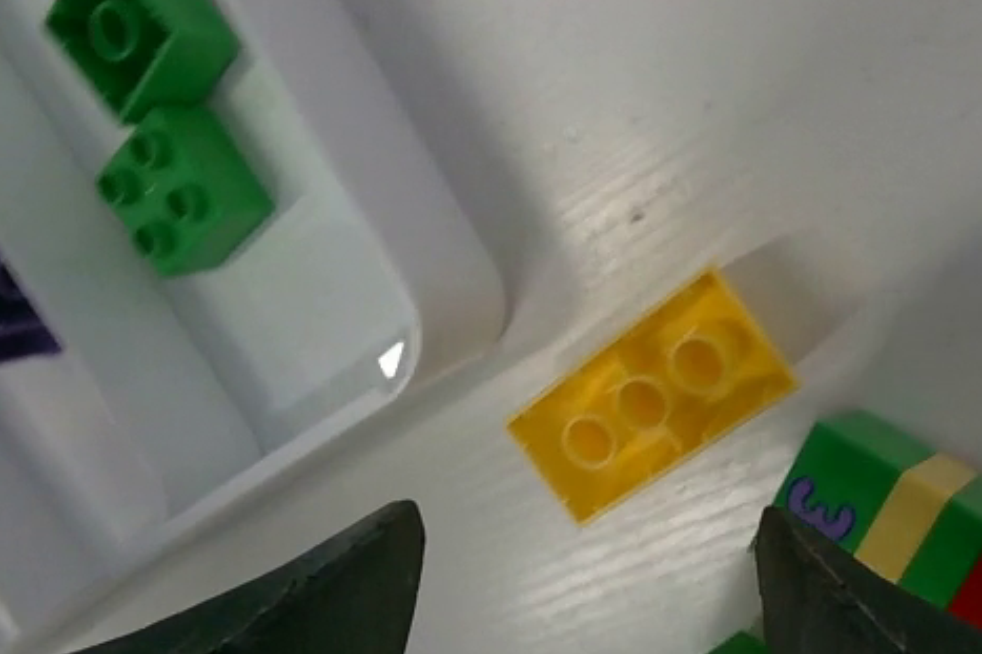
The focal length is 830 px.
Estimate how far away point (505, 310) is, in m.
0.21
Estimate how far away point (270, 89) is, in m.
0.21
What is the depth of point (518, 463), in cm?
22.4
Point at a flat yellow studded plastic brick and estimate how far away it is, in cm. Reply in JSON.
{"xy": [652, 396], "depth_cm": 18.2}
